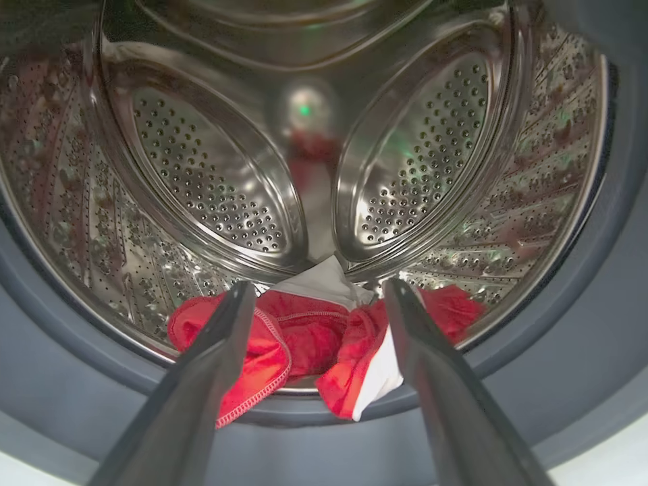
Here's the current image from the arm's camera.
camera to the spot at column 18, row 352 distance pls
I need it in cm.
The camera is 16.9 centimeters from the spot at column 18, row 352.
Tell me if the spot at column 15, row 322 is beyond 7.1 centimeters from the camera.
Yes.
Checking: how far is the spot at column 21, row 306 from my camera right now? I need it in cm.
It's 18.4 centimeters away.
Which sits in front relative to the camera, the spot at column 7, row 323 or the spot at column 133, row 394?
Pretty sure it's the spot at column 7, row 323.
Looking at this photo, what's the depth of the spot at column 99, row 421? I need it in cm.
Somewhere near 17.9 centimeters.
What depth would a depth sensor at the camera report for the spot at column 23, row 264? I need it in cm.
Approximately 19.5 centimeters.
